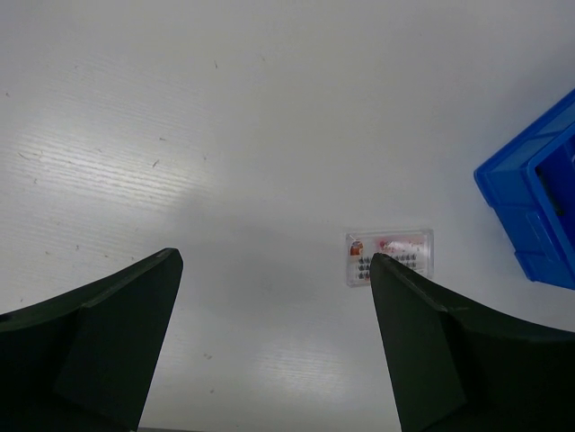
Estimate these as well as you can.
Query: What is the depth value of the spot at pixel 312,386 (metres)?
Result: approximately 0.416m
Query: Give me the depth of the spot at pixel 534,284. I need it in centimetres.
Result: approximately 50.5cm
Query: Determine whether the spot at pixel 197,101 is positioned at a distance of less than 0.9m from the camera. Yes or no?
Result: yes
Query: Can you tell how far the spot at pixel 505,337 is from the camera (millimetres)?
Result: approximately 63mm
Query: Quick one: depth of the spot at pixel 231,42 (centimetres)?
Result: approximately 37.3cm
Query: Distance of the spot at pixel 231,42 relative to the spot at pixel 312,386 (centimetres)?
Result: approximately 39.8cm
